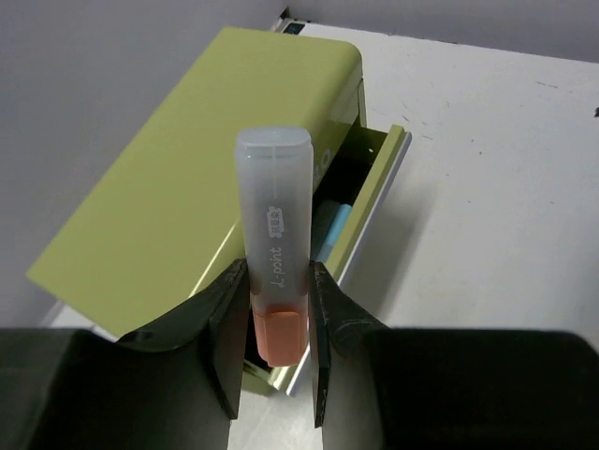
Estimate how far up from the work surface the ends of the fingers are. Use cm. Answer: 26.8 cm.
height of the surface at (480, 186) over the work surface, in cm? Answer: 0.0 cm.
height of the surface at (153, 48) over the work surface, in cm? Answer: 13.4 cm.
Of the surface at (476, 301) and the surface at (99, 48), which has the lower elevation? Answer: The surface at (476, 301).
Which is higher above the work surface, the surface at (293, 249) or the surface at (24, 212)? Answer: The surface at (293, 249).
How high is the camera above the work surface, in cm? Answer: 40.2 cm.
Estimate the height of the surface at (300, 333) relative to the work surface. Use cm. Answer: 25.4 cm.
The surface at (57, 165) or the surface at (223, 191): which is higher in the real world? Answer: The surface at (223, 191).
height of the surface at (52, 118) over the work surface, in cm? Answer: 16.5 cm.
